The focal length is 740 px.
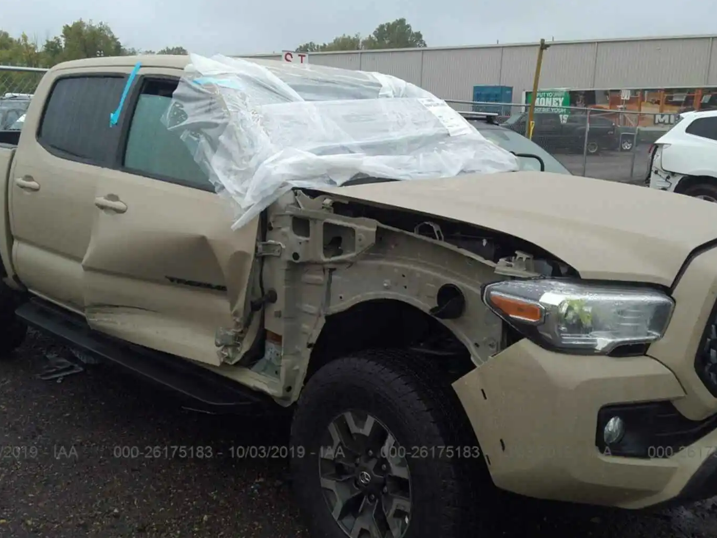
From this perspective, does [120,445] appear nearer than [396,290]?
No

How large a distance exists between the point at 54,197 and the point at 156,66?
37.3 inches

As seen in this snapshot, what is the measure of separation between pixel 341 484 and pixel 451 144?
1889 millimetres

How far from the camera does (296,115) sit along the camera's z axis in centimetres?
336

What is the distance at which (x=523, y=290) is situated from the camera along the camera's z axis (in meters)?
2.21

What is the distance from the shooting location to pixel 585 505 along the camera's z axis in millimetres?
2567

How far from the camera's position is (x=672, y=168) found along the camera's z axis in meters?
9.81

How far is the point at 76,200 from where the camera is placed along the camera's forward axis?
3799 millimetres

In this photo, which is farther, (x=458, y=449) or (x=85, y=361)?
(x=85, y=361)

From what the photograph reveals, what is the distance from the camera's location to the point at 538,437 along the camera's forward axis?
2174mm

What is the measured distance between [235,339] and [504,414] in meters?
1.32

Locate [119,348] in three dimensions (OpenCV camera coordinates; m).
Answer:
(-1.22, 0.41, 3.78)

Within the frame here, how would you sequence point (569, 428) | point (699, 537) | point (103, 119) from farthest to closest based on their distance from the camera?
point (103, 119), point (699, 537), point (569, 428)

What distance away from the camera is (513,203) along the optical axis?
270 centimetres

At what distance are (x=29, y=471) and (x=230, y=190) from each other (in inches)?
70.4

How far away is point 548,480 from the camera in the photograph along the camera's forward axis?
2216 mm

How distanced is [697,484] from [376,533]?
1.10 meters

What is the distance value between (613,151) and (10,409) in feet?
44.3

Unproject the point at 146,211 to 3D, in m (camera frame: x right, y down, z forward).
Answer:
(-0.97, -0.26, 3.36)

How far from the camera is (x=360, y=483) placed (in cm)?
268

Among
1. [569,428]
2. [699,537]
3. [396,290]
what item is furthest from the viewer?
[699,537]

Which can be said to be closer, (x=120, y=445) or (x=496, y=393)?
(x=496, y=393)

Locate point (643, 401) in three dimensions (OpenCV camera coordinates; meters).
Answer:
(0.85, 0.39, 2.18)
